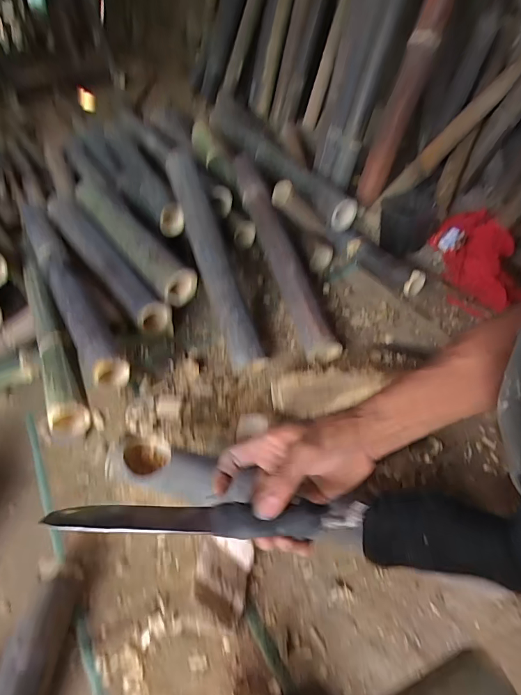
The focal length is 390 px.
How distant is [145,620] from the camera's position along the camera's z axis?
0.515 meters

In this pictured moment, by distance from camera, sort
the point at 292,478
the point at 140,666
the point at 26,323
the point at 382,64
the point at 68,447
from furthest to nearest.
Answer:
the point at 382,64 > the point at 26,323 > the point at 68,447 > the point at 140,666 > the point at 292,478

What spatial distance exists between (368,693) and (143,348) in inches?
27.08

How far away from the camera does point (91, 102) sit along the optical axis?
2134 mm

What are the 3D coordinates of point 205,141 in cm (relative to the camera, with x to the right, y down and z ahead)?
(-16.1, -59.9, 114.3)

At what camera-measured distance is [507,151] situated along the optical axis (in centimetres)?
111.1

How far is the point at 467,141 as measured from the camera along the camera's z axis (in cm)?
109.7

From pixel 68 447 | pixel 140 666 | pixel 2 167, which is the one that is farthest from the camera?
pixel 2 167

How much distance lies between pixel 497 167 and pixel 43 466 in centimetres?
136.1

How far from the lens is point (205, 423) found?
0.716m

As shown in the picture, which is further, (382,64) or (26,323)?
(382,64)

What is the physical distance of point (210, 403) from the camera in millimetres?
748

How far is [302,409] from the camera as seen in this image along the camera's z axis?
70.3 centimetres

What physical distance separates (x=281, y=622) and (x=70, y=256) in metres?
0.805

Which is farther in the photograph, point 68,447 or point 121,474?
point 68,447

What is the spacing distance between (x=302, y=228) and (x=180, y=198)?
304 mm

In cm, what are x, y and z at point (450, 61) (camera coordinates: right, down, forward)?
(49.9, -75.2, 103.7)

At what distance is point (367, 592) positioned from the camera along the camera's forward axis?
0.527 meters

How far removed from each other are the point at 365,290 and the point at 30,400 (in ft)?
2.543

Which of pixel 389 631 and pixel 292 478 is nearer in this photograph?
pixel 292 478

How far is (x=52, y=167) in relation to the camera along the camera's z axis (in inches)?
45.46

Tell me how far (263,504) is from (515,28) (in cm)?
148.1

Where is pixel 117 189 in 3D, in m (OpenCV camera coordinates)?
(-0.411, -0.453, 1.131)
